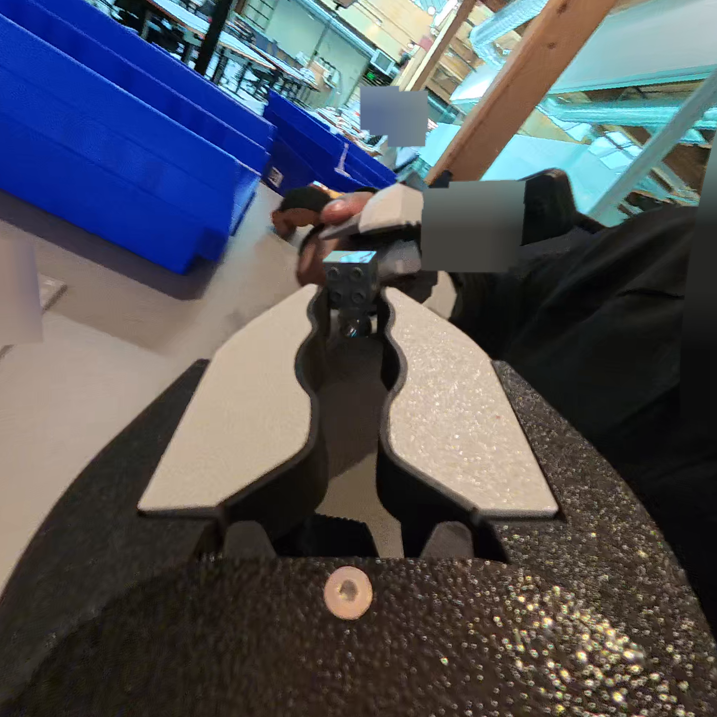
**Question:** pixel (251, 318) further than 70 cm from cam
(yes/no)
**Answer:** No

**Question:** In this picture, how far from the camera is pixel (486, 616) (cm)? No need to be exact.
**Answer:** 5 cm

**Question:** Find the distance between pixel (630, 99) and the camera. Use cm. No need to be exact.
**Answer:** 375 cm

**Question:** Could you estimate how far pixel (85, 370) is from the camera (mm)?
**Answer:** 191 mm

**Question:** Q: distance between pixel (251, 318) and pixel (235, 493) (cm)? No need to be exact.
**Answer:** 25 cm

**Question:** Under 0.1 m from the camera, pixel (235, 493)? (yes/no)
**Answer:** Yes

